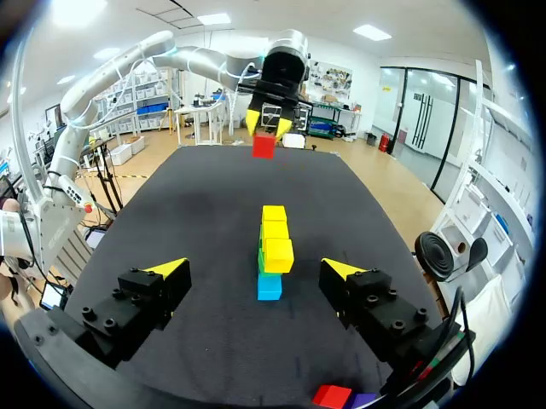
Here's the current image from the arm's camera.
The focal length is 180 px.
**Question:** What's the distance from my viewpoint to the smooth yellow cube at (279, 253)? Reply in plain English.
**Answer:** Looking through the camera, the smooth yellow cube at (279, 253) is about 19.2 cm away.

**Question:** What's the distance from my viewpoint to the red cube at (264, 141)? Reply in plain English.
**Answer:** Looking through the camera, the red cube at (264, 141) is about 23.8 cm away.

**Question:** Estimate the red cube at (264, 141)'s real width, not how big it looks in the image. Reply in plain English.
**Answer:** The red cube at (264, 141) is roughly 2.8 cm across.

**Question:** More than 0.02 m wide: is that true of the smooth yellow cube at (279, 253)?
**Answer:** yes

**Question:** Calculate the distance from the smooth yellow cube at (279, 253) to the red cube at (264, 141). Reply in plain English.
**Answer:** As the crow flies, the smooth yellow cube at (279, 253) to the red cube at (264, 141) is 14.8 cm.

